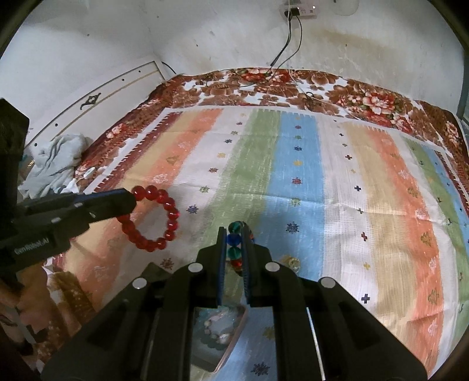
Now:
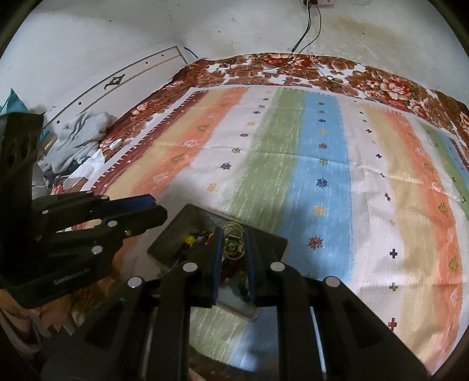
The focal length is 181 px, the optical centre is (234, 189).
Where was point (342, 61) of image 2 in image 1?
[323, 75]
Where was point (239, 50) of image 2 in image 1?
[217, 65]
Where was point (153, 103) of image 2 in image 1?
[127, 125]
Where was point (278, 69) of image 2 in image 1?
[255, 86]
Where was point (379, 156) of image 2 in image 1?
[358, 188]
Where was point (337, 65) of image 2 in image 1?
[318, 80]
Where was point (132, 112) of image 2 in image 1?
[107, 135]
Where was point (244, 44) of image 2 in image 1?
[222, 59]
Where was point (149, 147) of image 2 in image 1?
[120, 179]
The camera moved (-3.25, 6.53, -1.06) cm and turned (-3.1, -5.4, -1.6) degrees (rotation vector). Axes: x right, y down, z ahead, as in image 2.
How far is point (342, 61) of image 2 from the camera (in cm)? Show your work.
Same point in image 1: (323, 75)
Lens distortion: too large to triangulate
Depth by eye ≈ 63.4 cm
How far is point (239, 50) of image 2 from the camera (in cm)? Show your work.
Same point in image 1: (217, 65)
Lens distortion: too large to triangulate
Depth by eye ≈ 90.7 cm
